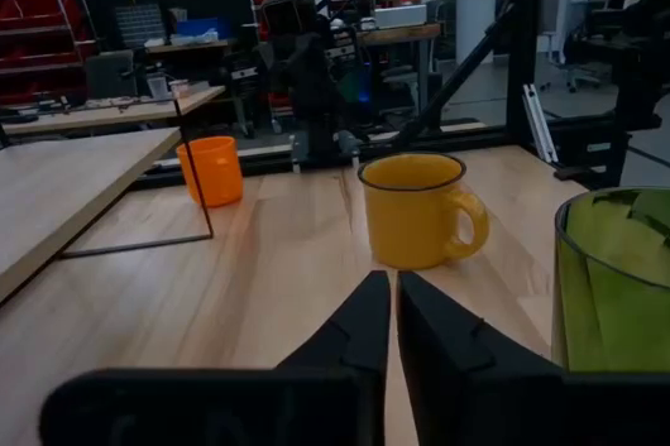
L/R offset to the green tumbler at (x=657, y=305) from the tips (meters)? 0.086m to the right
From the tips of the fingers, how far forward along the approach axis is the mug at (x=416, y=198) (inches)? Approximately 10.8in
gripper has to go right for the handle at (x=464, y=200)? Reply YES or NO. YES
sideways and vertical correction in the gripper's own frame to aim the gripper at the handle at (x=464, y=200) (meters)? 0.087m to the right / 0.058m down
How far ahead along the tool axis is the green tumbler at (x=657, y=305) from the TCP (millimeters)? Approximately 18mm
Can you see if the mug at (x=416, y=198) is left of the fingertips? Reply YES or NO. NO
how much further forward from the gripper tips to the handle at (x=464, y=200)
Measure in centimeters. Approximately 28.0cm
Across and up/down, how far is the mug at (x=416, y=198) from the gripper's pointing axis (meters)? 0.040m to the right / 0.055m down
